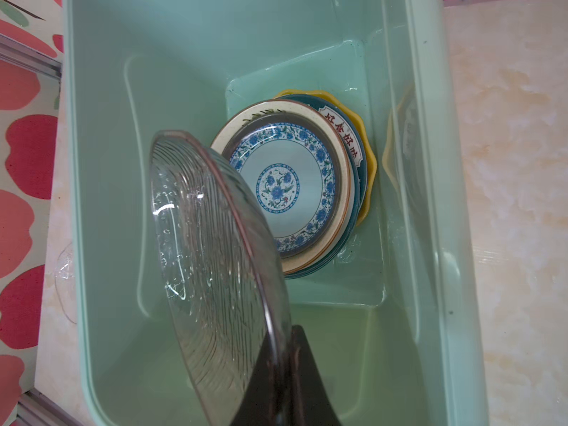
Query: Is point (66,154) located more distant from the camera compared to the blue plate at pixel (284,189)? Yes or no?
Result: yes
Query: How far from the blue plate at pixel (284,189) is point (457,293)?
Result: ~20.1 centimetres
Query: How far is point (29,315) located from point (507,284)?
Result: ~91.4 centimetres
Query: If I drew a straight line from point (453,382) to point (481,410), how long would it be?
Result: ~1.2 centimetres
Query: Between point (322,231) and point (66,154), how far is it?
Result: ~58.6 centimetres
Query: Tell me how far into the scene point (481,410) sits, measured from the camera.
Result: ~9.5 centimetres
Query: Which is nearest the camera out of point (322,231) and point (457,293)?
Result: point (457,293)
